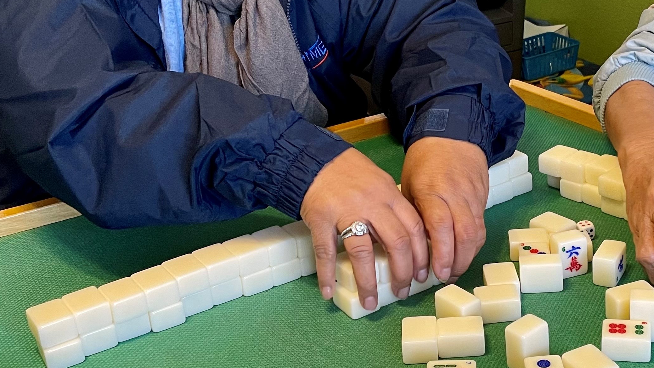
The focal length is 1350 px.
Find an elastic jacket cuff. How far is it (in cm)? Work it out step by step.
Position in the image: (296, 166)
Edges: (267, 203), (325, 130)
Apparent span = √((325 − 267)² + (203 − 130)²) = 93 px
Physical span ≈ 8.4 cm
Distance from the camera = focal length × physical span / apparent span = 1350 × 8.4 / 93 = 121.9 cm
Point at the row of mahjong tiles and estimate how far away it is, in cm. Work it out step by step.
Position in the image: (211, 284)
Edges: (32, 334), (531, 189)
Apparent span = √((531 − 32)² + (334 − 189)²) = 520 px
Physical span ≈ 45.0 cm
Distance from the camera = focal length × physical span / apparent span = 1350 × 45.0 / 520 = 116.8 cm
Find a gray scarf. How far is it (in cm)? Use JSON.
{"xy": [235, 13], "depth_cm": 145.9}
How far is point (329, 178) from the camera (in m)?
1.219
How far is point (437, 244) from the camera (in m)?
1.205
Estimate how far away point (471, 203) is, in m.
1.250
